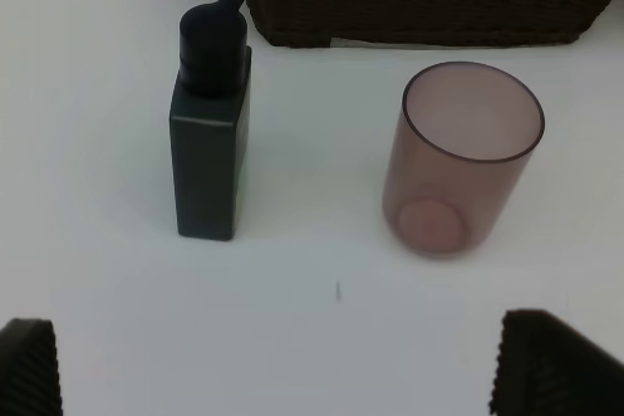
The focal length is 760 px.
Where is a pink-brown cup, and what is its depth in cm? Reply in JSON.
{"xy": [460, 157], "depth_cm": 35.8}
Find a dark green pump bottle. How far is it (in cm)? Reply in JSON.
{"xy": [214, 142], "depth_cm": 37.2}
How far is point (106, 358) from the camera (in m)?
0.394
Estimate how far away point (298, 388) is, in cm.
38.5
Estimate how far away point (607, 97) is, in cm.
52.3
